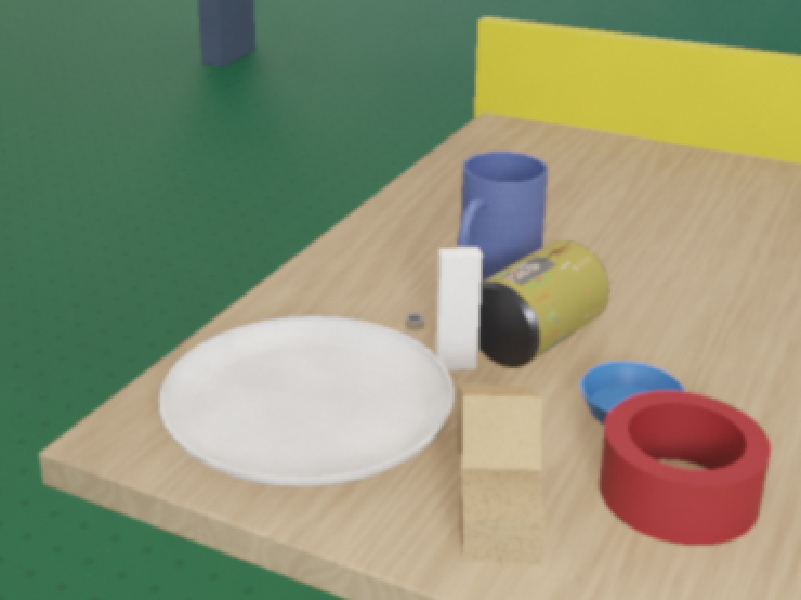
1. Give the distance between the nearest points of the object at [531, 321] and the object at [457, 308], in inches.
Roughly 0.2 inches.
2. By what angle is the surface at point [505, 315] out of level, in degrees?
Roughly 90 deg.
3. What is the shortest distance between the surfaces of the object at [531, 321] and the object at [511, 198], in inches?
Roughly 0.7 inches.
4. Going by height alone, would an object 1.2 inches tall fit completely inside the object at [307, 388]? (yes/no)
No.
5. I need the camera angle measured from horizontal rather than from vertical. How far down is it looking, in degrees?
Roughly 29 deg.
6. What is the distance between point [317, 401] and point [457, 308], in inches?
Roughly 5.2 inches.
